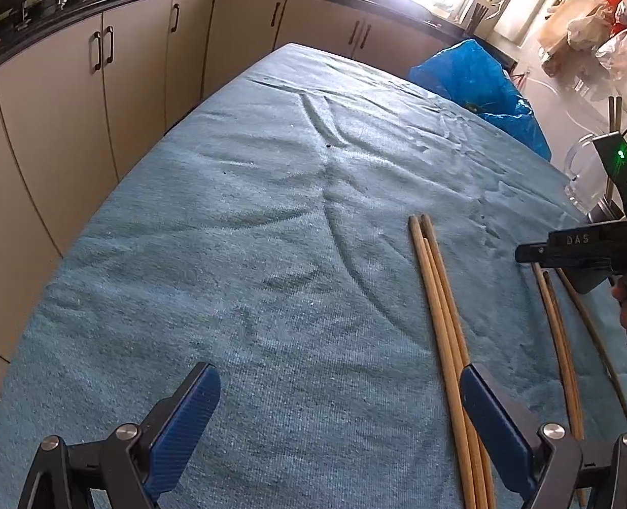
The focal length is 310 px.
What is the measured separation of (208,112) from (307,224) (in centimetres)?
16.4

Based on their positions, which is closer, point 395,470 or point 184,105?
point 395,470

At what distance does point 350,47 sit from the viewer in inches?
46.99

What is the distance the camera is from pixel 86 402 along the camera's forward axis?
10.7 centimetres

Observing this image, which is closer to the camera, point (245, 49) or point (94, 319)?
point (94, 319)

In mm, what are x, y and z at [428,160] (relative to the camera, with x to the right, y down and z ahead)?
(125, -106, 318)

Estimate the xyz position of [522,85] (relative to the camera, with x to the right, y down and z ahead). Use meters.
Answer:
(0.855, -0.744, 0.959)

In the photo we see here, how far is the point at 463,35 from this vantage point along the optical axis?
1.33 meters

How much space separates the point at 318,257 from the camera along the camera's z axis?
19.6 centimetres

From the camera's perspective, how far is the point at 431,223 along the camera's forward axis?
0.823 feet

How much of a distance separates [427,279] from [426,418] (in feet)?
0.31

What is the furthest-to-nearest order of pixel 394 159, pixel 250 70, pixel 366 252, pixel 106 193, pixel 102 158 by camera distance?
pixel 106 193 > pixel 102 158 > pixel 250 70 > pixel 394 159 > pixel 366 252

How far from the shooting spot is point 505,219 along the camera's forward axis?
29.5 centimetres

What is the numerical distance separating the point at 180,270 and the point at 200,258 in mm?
14

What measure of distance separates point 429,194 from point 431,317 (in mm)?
133

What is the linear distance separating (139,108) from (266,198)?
1150mm

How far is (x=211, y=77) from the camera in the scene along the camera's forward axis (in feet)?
4.60

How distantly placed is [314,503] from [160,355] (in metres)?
0.10

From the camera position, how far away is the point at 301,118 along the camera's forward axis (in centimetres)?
30.0

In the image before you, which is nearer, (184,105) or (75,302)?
(75,302)

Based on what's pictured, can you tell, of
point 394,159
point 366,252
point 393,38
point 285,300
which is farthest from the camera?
point 393,38

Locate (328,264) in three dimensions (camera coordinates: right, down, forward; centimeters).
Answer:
(1.0, 0.6, 19.5)

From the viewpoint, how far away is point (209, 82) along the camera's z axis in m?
1.43
